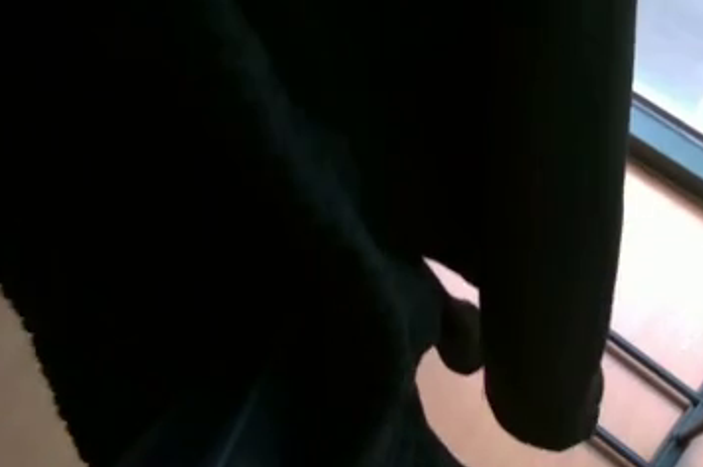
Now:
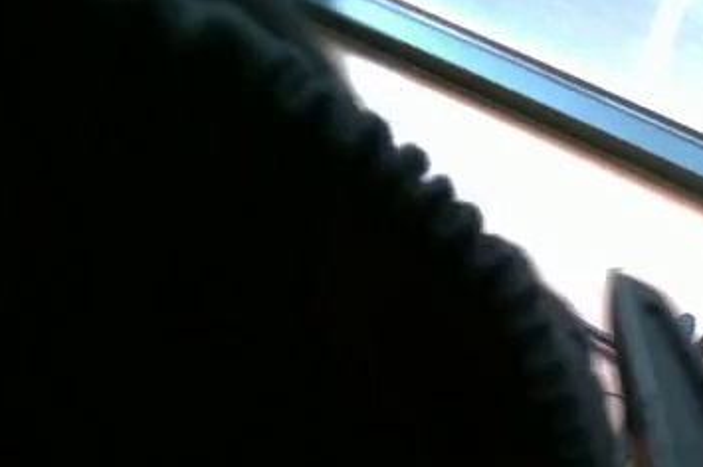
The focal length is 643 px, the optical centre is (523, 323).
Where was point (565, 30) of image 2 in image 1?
[654, 60]
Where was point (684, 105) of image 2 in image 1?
out of view
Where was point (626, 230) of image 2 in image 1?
[685, 263]
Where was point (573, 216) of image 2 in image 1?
[635, 242]
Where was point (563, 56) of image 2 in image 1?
[647, 84]
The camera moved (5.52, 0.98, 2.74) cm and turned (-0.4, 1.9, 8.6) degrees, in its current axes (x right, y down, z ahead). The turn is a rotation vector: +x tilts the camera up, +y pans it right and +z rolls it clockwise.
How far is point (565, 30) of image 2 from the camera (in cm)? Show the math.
In image 1: (654, 60)
Lens distortion: small
Without the rotation = (654, 60) rotated by (0.4, -1.9, -8.6) degrees = (591, 41)
Shift in x = 591 - 565 = 26 px
Pixels from centre = 591 - 523 = 68 px
Depth = (focal length * move right - pixels from centre * move ahead) / shift = (643 * 5.52 - 68 * 2.74) / 26 = (3549.36 - 186.32) / 26 = 3363.04 / 26 = 129.3 cm
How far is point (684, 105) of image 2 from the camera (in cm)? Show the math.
In image 1: out of view, so can't triangulate
Estimated depth ≈ 130.3 cm
